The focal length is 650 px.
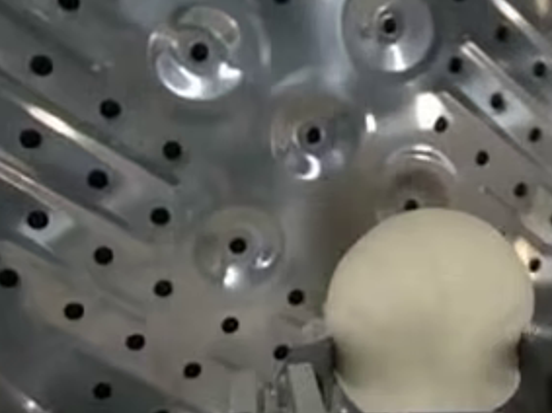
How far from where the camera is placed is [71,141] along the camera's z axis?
0.25 meters

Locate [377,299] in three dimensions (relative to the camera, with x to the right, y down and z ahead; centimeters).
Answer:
(3.6, 3.3, 22.6)

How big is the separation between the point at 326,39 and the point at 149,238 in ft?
0.32

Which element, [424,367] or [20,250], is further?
[20,250]

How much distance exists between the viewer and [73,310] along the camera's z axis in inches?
10.12

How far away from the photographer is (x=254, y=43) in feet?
0.76

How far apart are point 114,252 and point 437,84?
13.7cm

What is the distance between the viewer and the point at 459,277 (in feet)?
0.73

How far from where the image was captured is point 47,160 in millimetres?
231

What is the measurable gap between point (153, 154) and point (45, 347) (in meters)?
0.08

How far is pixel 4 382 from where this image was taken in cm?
25.3

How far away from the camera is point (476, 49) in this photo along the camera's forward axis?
0.24m

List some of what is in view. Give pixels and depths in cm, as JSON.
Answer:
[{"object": "baozi", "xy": [426, 310], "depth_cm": 22.3}, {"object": "perforated tray", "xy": [125, 90], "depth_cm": 25.0}]

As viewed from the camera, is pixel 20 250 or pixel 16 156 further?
pixel 20 250

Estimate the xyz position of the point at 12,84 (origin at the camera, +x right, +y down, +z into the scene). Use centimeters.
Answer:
(-8.0, -3.8, 22.1)

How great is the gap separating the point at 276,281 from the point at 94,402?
7.9 cm

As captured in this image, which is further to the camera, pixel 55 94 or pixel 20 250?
pixel 20 250

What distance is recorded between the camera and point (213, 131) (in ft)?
0.84
